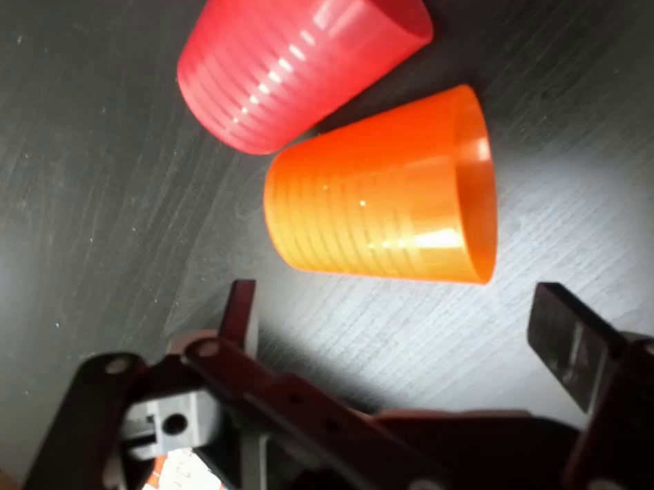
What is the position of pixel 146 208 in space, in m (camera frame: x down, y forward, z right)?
(-0.022, 0.298, -0.108)

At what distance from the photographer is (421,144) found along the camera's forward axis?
0.552 feet

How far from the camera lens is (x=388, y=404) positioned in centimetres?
30.4

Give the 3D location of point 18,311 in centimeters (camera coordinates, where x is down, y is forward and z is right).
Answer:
(5.0, 36.6, -23.1)

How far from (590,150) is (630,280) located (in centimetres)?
6.5

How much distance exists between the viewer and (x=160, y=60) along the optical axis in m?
0.259

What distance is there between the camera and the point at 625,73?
20.8 cm

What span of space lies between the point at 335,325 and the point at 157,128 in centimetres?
15.0

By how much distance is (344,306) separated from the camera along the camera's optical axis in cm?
28.6

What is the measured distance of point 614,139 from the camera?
0.218 metres

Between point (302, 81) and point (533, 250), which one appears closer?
point (302, 81)

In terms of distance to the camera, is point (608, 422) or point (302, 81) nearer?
point (608, 422)

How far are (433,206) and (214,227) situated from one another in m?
0.159

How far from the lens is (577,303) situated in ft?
0.474

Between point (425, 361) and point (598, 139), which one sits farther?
point (425, 361)

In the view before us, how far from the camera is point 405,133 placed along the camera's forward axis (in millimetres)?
174

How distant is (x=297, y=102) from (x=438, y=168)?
0.062 meters

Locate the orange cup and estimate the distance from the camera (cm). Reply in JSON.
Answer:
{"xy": [372, 202], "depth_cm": 17.8}

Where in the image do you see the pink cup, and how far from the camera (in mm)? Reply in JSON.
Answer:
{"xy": [289, 70], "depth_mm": 180}
